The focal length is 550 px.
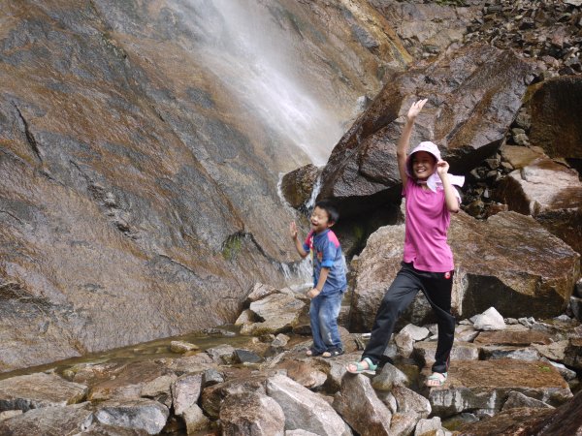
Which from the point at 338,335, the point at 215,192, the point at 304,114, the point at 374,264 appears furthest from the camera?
the point at 304,114

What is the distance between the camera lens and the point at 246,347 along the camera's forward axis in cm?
657

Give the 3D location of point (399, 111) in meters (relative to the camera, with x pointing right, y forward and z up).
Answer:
(1.99, 10.06, 1.95)

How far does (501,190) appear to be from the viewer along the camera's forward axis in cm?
981

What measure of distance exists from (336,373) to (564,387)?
177 cm

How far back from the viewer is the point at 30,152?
25.1 ft

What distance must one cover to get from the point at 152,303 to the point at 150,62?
6.33 m

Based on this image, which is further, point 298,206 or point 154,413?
point 298,206

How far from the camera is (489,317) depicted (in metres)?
6.03

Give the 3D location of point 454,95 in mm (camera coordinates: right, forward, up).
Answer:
(3164, 10609, 2375)

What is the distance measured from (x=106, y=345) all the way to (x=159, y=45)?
26.8ft

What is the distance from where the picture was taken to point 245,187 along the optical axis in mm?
10250

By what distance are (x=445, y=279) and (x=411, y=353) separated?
1300mm

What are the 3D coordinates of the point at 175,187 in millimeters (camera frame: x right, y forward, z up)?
(-1879, 8883, 495)

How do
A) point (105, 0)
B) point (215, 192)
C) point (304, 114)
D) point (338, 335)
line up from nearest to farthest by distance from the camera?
point (338, 335) → point (215, 192) → point (105, 0) → point (304, 114)

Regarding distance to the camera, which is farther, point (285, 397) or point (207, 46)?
point (207, 46)

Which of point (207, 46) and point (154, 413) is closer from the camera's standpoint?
point (154, 413)

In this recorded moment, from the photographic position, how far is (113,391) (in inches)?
196

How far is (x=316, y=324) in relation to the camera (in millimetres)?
5465

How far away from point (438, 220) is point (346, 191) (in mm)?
5652

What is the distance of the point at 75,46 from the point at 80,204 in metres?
3.97

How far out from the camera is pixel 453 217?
7.79 metres

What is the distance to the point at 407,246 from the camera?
14.3ft
